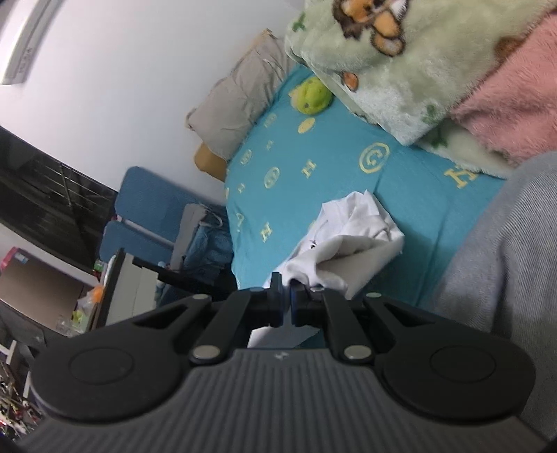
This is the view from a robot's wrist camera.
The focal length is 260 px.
- So how far away from us is point (296, 81) in this picture (cm)? Round it.
- 105 cm
- When you look at this photo, can you tell me which of the two, the teal sheet near (299, 174) or point (436, 91), is positioned farther away from the camera that took it?
- the teal sheet near (299, 174)
- Range to the blue chair near (146, 223) (cm)? Round it.
- 152 cm
